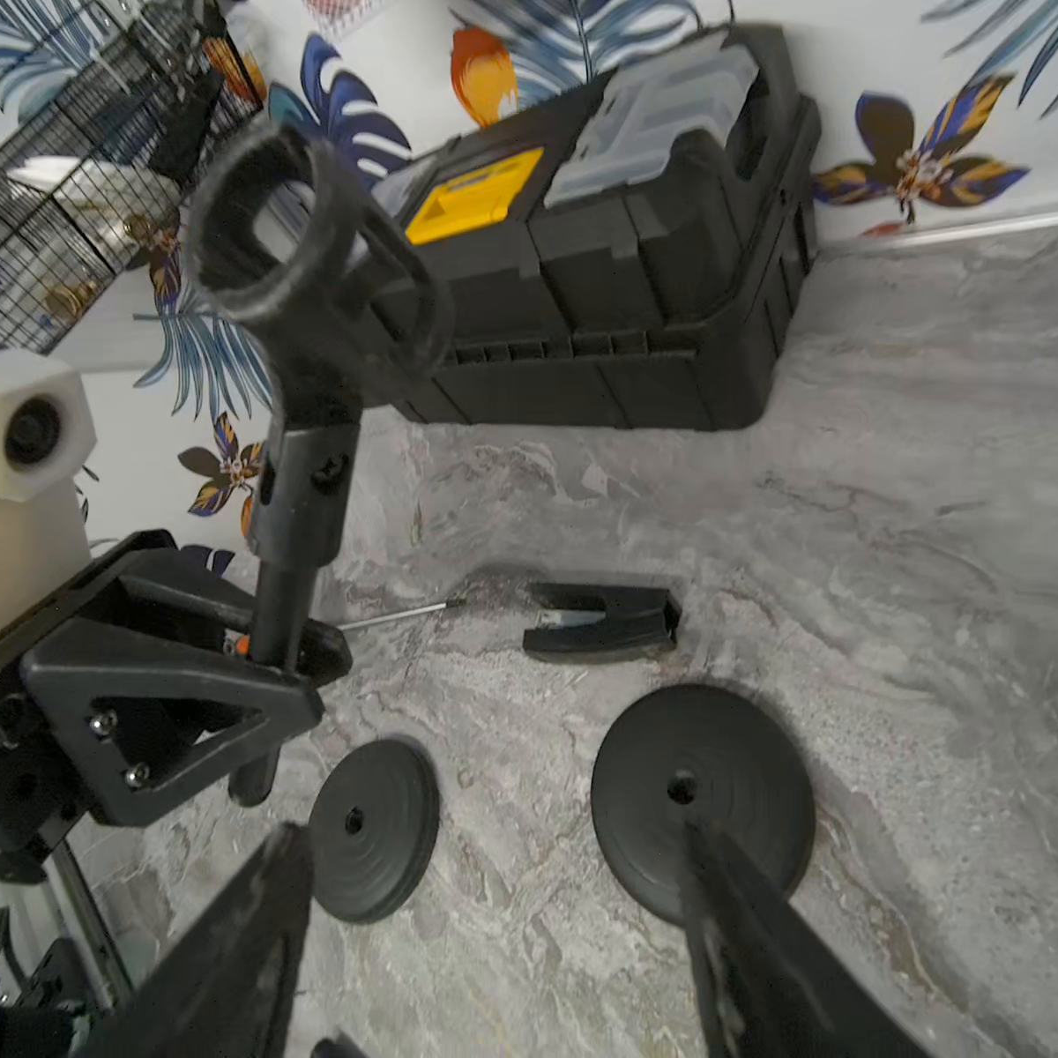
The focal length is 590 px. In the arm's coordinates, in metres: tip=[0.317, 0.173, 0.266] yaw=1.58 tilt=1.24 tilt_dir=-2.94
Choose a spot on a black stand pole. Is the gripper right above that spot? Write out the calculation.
Black stand pole: at (287, 586)
Going straight down, the gripper lands at: (791, 1003)
Offset right in the picture ≈ -0.068 m
Offset up in the picture ≈ 0.072 m
Picture right, in the arm's axes = (cos(yaw), sin(yaw)) = (cos(1.58), sin(1.58)) = (-0.009, 1.000)
Picture up, in the arm's axes = (-sin(yaw), cos(yaw)) = (-1.000, -0.009)
Move = offset right × picture right + offset up × picture up = -0.068 × (-0.009, 1.000) + 0.072 × (-1.000, -0.009) = (-0.071, -0.069) m
Target = tip + move = (0.317, 0.173) + (-0.071, -0.069) = (0.246, 0.104) m
Distance to move = √((-0.071)² + (-0.069)²) = 0.099 m
Lined up (within 0.02 m)? 0.099 ≥ 0.02, so no
